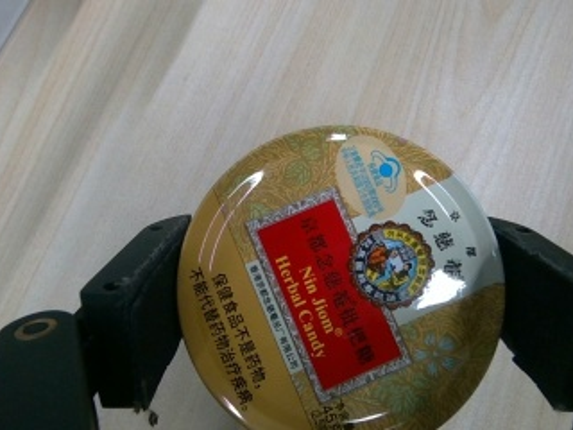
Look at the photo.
depth of point (568, 232) relative to point (213, 319), how much more
(Unit: m) Number only. 0.061
At which pixel can you see the tin, and how far away, in m? Answer null if you can't see it. (341, 276), 0.077 metres
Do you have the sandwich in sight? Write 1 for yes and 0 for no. 0
